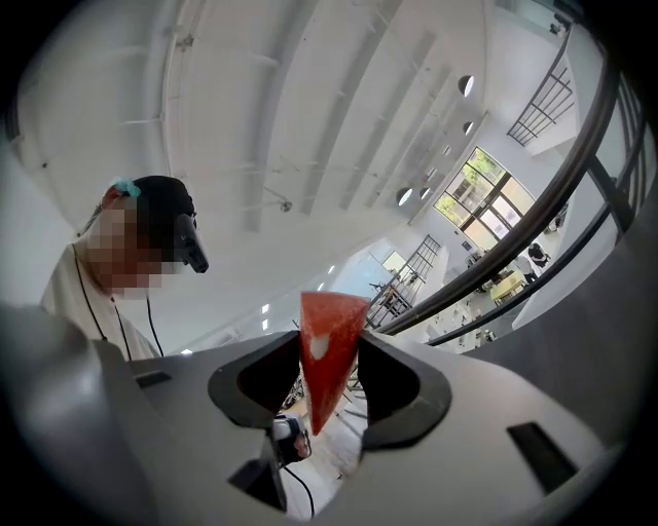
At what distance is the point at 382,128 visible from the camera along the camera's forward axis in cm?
313.2

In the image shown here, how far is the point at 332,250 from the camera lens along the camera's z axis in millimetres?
3892

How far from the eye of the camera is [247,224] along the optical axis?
9.347 ft

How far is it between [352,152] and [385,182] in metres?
1.984

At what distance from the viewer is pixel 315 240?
3.800 m

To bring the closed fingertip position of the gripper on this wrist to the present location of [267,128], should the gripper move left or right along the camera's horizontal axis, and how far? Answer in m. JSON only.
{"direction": "left", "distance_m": 0.852}

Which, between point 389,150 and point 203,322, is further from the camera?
point 389,150

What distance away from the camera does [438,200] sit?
6.093 m

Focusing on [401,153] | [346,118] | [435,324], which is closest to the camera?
[346,118]

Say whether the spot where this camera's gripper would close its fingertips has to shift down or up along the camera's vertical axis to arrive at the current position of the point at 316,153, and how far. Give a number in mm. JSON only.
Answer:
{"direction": "up", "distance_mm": 2186}

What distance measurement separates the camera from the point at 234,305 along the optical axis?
2213mm

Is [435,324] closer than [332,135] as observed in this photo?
No

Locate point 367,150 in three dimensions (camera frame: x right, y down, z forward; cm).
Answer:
(103.4, -288.0, 361.0)

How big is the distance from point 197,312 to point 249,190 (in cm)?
213.9

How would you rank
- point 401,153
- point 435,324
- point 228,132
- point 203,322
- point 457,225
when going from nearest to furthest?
point 228,132
point 203,322
point 435,324
point 401,153
point 457,225

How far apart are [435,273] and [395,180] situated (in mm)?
3635

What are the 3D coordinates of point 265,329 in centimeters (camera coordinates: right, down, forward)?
(-288.0, 325.7, 646.2)

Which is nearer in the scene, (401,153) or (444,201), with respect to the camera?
(401,153)

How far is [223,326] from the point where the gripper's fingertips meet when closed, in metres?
2.592

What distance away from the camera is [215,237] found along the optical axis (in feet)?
7.852

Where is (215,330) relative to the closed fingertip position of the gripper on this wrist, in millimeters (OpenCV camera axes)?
(-1651, 1004, 1752)

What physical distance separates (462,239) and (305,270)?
7.153m

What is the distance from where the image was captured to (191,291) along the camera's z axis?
1966mm

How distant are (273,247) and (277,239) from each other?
216 mm

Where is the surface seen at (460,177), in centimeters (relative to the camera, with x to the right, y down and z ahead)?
(566.5, -350.0, 507.7)

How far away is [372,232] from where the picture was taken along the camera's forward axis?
5.003 m

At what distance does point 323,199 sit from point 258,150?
226.6 cm
